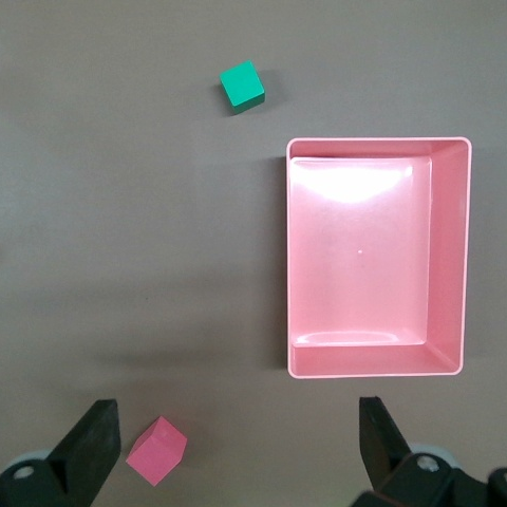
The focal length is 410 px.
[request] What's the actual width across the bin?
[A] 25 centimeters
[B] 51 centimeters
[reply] [A]
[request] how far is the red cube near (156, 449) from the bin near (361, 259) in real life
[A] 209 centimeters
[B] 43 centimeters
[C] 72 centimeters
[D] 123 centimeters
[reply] [B]
